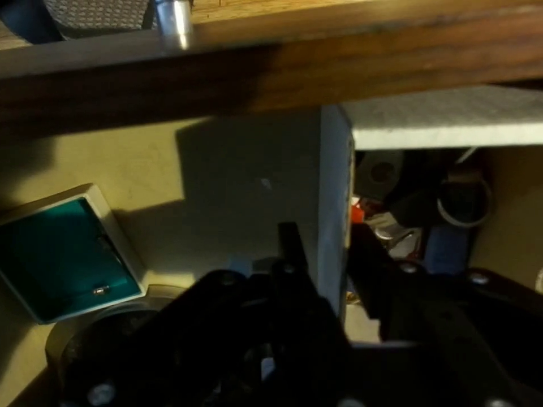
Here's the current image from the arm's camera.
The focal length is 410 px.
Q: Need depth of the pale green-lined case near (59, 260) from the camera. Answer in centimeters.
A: ~24 centimeters
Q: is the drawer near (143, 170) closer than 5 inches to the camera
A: no
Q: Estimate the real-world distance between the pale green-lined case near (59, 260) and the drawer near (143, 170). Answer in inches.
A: ~3 inches
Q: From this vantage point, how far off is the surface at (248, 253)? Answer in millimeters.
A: ~248 millimeters
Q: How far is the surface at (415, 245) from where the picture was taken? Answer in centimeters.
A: ~23 centimeters
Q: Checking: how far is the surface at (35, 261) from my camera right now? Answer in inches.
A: ~9 inches
